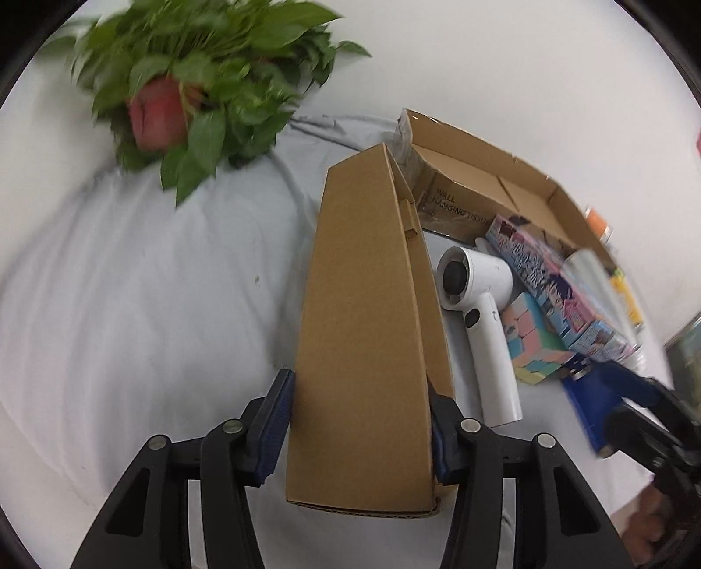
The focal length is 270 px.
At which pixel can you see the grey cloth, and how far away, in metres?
[144,306], 0.169 metres

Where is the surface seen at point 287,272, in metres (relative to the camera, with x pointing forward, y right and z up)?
(0.219, -0.052, 0.025)

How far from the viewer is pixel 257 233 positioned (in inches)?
9.45

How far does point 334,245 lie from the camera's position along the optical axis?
0.16 metres

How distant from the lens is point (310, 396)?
4.19 inches

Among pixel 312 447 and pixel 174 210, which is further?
pixel 174 210

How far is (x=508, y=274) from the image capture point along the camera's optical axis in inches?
7.93

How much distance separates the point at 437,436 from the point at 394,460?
16mm

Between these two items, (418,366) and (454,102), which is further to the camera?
(454,102)

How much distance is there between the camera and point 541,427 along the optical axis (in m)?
0.18

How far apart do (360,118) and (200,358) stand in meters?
0.62

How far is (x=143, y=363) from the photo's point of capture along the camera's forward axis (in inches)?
5.72

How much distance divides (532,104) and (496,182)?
0.949 feet

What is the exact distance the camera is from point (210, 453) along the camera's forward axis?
0.200 ft

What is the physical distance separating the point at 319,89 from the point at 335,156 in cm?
31.7

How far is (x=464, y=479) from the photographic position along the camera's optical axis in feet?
0.20

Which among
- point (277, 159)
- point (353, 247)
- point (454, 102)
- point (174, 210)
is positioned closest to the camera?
point (353, 247)

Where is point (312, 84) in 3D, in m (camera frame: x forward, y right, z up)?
(0.487, -0.091, 0.523)

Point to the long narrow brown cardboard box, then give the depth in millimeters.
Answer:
(367, 333), 111 millimeters

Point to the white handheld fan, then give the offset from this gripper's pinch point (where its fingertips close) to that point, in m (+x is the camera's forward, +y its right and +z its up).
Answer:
(482, 316), offset (0.064, 0.105, 0.024)
